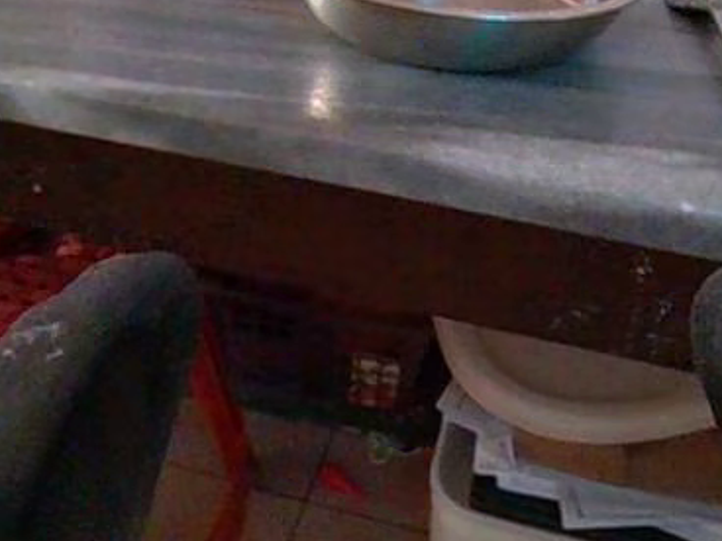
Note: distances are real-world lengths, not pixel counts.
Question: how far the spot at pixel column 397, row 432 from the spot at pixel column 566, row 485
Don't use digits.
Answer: Thirty-six centimetres

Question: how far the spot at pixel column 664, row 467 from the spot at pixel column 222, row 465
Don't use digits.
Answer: Forty-nine centimetres

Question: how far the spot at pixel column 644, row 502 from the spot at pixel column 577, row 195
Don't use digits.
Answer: Fifty centimetres

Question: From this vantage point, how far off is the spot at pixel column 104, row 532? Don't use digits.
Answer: Seven centimetres

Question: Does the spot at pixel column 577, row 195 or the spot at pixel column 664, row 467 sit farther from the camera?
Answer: The spot at pixel column 664, row 467

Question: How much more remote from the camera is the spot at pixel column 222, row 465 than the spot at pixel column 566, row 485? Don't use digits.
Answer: Twenty-six centimetres

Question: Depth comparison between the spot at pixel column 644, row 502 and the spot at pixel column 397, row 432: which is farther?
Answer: The spot at pixel column 397, row 432

